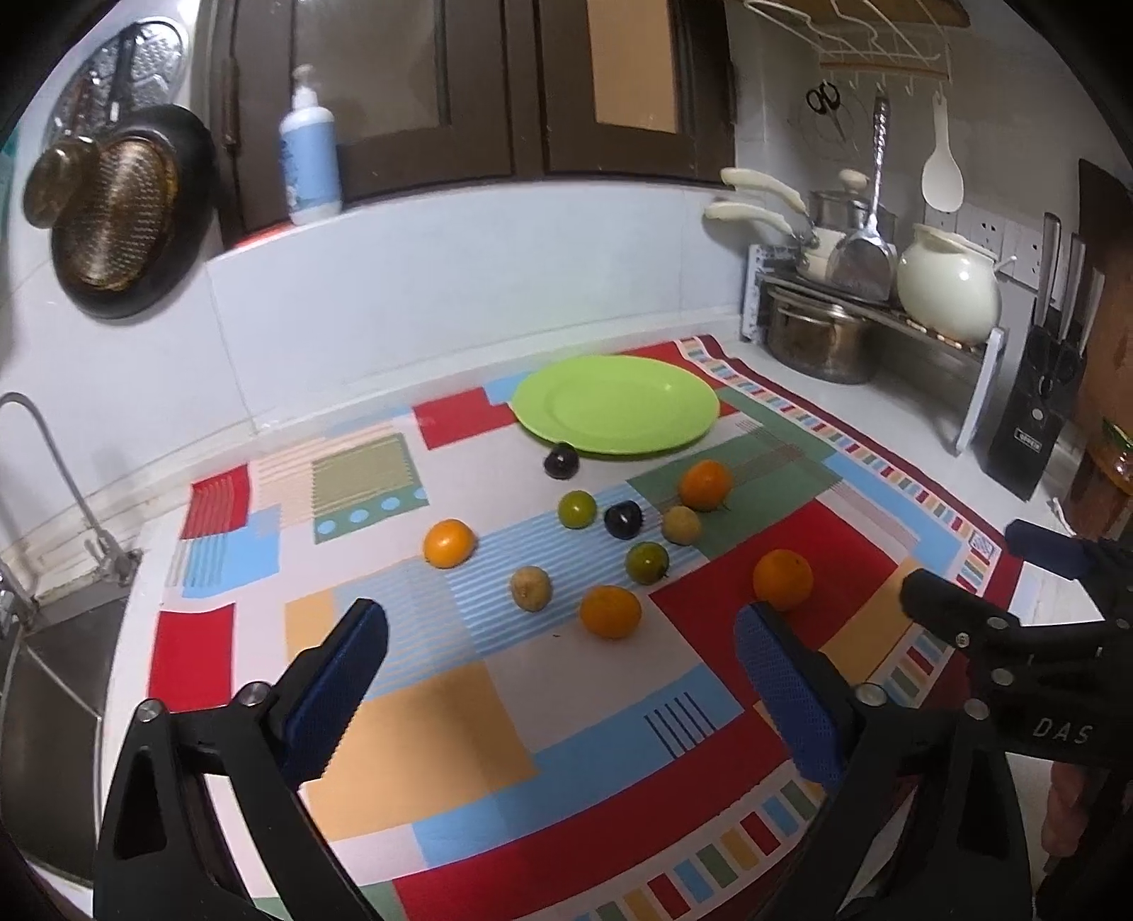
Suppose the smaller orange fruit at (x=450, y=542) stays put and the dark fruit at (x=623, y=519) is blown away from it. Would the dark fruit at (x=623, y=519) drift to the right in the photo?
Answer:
Yes
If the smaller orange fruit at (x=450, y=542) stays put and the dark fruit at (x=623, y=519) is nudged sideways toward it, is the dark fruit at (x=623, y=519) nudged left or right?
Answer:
Left
